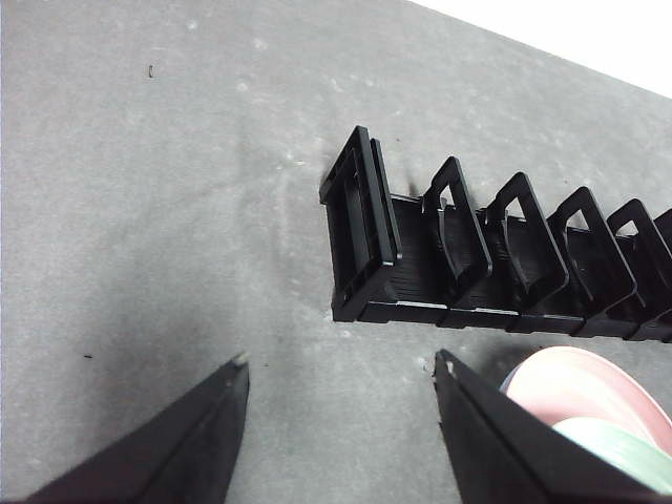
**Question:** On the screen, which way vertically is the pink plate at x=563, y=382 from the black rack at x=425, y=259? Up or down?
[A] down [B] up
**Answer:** [A]

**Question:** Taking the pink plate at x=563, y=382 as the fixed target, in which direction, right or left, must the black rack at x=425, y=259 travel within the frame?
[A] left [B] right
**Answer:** [B]

